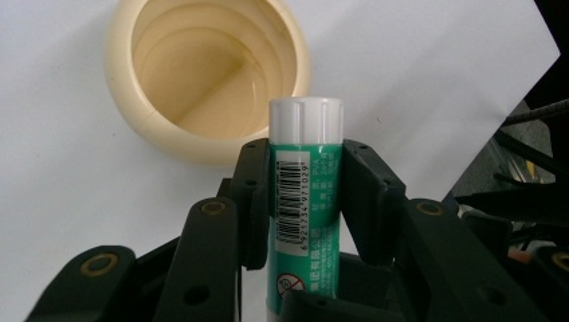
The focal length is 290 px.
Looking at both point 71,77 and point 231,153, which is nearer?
point 231,153

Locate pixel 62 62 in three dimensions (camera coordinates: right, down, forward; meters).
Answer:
(-0.151, -0.067, 0.196)

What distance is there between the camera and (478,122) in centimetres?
33.7

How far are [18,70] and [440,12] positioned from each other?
38.1cm

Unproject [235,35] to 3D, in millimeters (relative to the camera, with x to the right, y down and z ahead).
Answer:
(-34, -86, 199)

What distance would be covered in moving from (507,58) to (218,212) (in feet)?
1.405

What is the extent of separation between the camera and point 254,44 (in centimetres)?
19.5

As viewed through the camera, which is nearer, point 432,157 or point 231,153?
point 231,153

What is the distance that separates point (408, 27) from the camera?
0.987ft

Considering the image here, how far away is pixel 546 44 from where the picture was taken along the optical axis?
37.9 cm

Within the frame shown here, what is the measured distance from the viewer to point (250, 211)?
2.83 inches

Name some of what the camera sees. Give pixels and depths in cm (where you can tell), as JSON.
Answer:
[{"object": "cream plastic ring", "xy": [208, 81]}, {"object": "green glue stick", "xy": [306, 201], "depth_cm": 8.2}]

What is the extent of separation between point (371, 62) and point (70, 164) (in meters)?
0.266

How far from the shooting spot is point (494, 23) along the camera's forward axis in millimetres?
346

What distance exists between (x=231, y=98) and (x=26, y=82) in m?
0.134

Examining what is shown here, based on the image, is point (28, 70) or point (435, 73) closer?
point (28, 70)

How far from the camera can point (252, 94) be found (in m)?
0.236

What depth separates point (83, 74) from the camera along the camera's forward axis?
0.200 m
